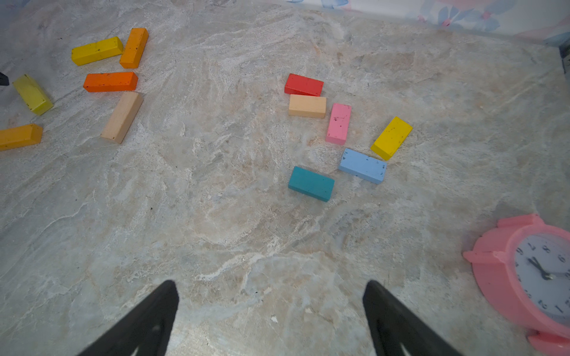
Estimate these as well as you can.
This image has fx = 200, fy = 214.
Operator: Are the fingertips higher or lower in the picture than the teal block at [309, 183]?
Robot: The fingertips are lower in the picture.
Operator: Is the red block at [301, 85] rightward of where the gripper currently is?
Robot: yep
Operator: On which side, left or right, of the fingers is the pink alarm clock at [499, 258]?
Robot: For the pink alarm clock at [499, 258], it's right.
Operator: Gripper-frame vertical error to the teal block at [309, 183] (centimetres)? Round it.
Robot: The up/down offset of the teal block at [309, 183] from the tool axis, in the gripper's frame, is 5 cm down.
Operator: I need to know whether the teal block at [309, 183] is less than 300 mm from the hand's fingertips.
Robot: yep
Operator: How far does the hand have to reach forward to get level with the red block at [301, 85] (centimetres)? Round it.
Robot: 31 cm forward.
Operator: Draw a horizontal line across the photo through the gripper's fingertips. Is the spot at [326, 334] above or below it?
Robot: The spot at [326, 334] appears below the gripper's fingertips in the photo.
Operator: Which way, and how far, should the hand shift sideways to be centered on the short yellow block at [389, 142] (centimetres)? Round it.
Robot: 17 cm to the right or so.
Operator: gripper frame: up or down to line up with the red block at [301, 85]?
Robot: For pointing at the red block at [301, 85], the required vertical shift in the gripper's own frame is up.
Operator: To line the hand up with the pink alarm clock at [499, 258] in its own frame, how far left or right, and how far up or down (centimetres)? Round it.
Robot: Go 25 cm to the right and 8 cm down.
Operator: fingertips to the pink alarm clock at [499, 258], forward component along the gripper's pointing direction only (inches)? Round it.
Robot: 4 in more.
